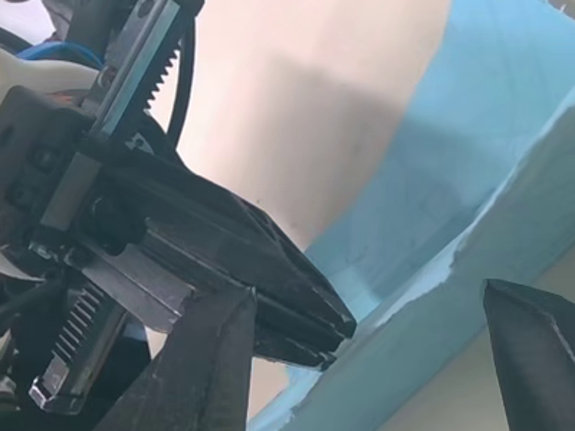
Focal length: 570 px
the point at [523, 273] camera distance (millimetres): 118
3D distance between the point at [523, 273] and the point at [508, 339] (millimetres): 39
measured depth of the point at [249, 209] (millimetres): 118
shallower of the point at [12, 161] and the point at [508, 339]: point at [508, 339]
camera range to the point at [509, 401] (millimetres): 83
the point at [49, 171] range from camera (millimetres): 133
